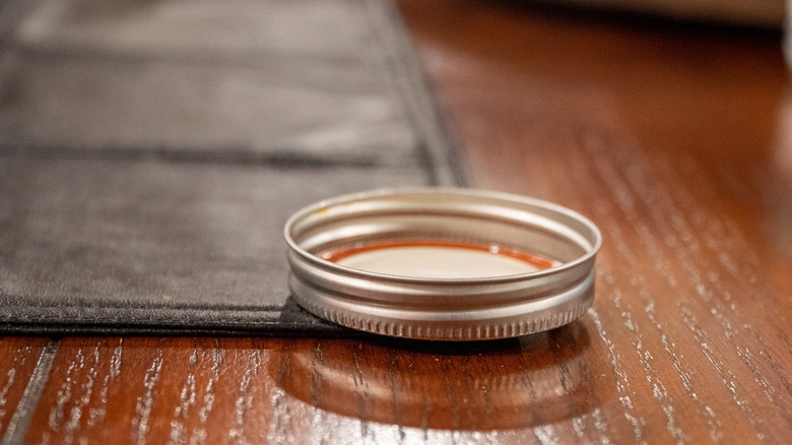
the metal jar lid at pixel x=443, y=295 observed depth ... 12 inches
